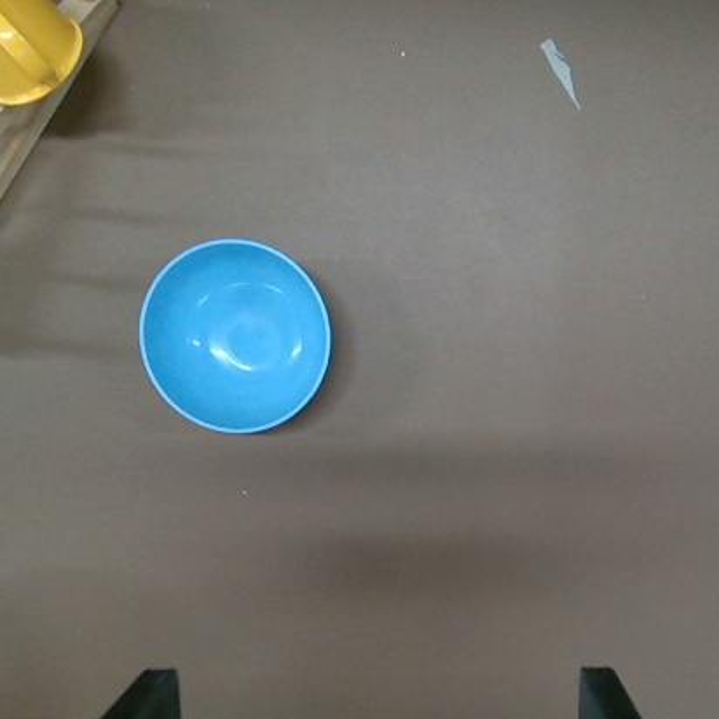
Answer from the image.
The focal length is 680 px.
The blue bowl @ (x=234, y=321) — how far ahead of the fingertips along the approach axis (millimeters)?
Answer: 355
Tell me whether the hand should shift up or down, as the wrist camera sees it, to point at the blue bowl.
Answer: up
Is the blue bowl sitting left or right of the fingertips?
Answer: left
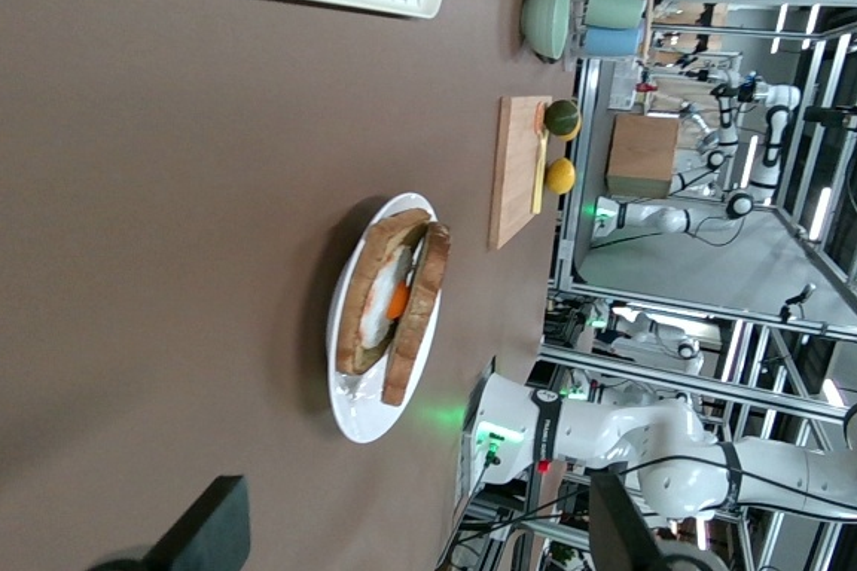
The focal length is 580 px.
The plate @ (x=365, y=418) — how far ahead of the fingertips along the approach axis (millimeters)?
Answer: 333
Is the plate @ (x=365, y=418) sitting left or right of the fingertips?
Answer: left
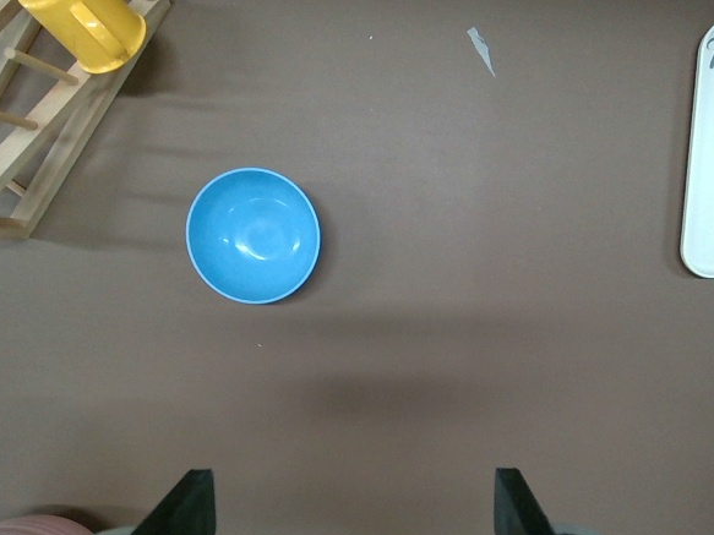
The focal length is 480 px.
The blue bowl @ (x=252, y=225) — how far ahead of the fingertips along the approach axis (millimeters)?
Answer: 355
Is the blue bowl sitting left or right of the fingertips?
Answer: left
